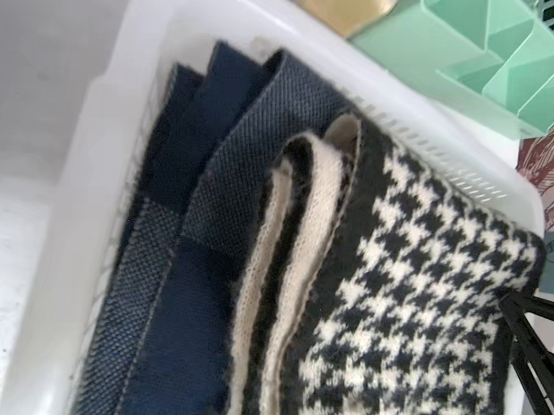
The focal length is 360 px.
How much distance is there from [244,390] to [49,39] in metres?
0.200

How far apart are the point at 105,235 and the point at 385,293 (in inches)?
4.95

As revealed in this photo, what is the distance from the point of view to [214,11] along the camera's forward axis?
0.151 metres

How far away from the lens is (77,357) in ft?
0.417

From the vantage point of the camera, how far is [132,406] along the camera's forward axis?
15.2 centimetres

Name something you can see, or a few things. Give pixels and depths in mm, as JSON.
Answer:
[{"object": "navy cloth", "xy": [203, 190], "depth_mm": 165}]

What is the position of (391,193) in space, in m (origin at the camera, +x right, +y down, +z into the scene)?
(0.054, -0.006, 0.163)

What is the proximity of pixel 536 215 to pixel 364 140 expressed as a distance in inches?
8.93

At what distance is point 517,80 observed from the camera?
15.14 inches

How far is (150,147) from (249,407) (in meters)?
0.106

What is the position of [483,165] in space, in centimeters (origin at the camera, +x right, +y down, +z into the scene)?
(15.2, -2.8, 24.7)

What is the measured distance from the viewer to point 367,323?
173 mm

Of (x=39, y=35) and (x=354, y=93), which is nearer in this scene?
(x=354, y=93)

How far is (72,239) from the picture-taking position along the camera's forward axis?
0.126 meters

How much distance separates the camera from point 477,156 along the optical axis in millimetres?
243

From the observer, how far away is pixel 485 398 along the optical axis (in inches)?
8.71

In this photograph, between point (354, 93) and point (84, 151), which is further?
point (354, 93)

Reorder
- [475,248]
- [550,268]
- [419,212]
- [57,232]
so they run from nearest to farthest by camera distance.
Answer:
[57,232] → [419,212] → [475,248] → [550,268]
